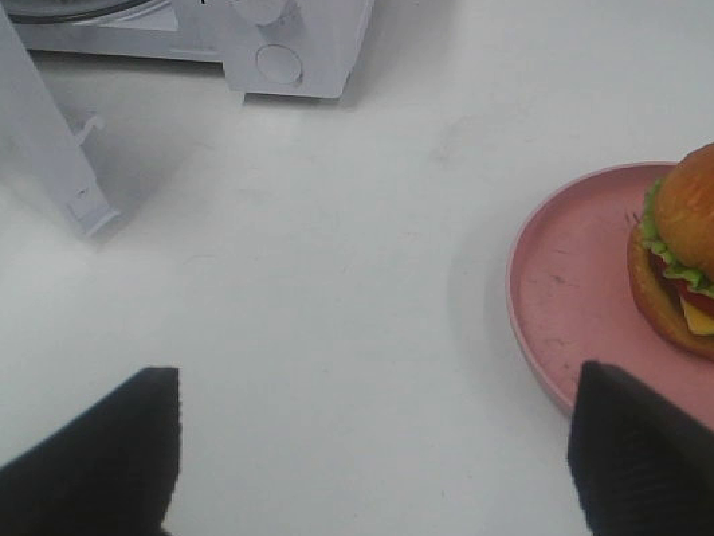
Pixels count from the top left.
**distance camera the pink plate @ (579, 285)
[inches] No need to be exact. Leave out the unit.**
16

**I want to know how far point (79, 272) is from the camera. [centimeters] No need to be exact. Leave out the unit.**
46

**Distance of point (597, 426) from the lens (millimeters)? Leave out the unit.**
109

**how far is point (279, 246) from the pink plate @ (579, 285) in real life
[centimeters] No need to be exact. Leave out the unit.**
20

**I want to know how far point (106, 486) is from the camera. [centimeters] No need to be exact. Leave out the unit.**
9

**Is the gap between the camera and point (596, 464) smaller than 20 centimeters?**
Yes

